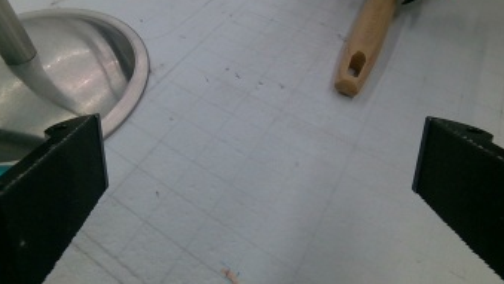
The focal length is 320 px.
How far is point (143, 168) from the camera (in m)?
0.174
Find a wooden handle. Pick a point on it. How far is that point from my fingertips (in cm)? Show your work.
Where the fingertips would meet: at (255, 131), depth: about 11.4 cm
Wooden handle: at (364, 43), depth: about 22.7 cm
Ahead = object depth - fingertip depth = 22.7 - 11.4 = 11.3 cm
Right of the fingertips: about 8.7 cm
Down from the fingertips: about -5.4 cm
Straight-line distance = sqrt(ahead^2 + right^2 + down^2) = sqrt(11.3^2 + 8.7^2 + (-5.4)^2) = 15.2 cm
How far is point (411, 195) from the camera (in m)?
0.171
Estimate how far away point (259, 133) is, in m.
0.192
